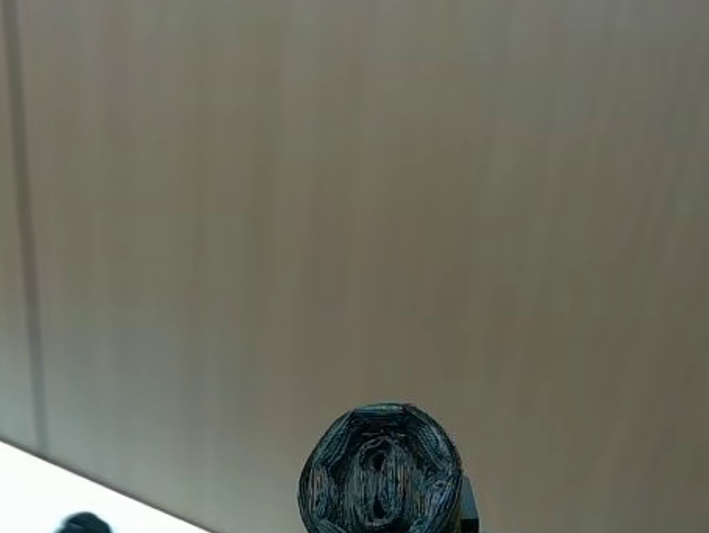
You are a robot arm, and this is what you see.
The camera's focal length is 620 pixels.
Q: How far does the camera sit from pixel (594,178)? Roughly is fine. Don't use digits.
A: Thirty-eight centimetres.
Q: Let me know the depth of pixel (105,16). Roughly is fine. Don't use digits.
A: Fifty-one centimetres.
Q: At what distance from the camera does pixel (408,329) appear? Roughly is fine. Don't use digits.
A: Forty-six centimetres.
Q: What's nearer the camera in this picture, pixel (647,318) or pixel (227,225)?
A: Pixel (647,318).
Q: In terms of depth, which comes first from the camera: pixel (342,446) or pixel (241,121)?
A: Pixel (342,446).
